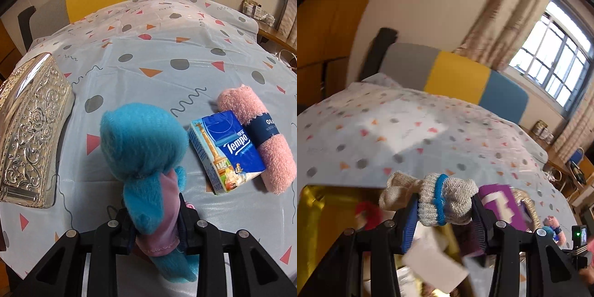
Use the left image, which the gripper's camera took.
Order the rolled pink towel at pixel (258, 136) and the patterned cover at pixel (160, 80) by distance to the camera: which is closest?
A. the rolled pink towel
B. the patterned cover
A.
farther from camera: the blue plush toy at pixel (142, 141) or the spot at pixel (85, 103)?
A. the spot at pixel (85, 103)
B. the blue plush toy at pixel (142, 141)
A.
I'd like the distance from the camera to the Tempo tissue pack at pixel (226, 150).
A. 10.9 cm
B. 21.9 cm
A.
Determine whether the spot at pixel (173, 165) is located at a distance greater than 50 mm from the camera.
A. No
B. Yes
B.
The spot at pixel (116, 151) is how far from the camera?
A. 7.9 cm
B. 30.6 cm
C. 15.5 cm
A.
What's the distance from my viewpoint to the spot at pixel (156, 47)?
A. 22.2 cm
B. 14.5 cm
A.
